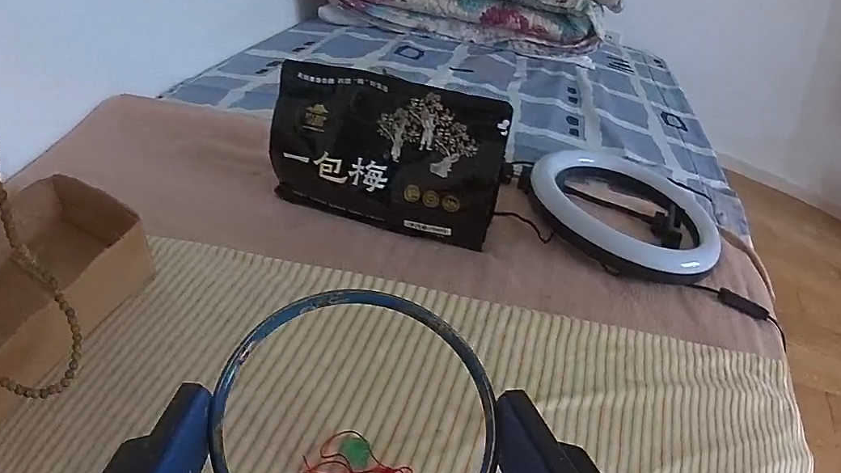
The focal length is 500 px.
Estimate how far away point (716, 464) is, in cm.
28.3
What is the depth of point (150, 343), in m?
0.382
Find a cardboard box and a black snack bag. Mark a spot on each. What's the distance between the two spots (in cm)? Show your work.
Cardboard box: at (81, 234), depth ≈ 47.2 cm
Black snack bag: at (382, 149), depth ≈ 47.5 cm
Difference across the image ≈ 32.5 cm
Depth difference = 47.5 − 47.2 = 0.3 cm
Total distance = √(difference across the image² + depth difference²) = √(32.5² + 0.3²) = 32.5 cm
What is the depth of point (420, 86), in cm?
43.2
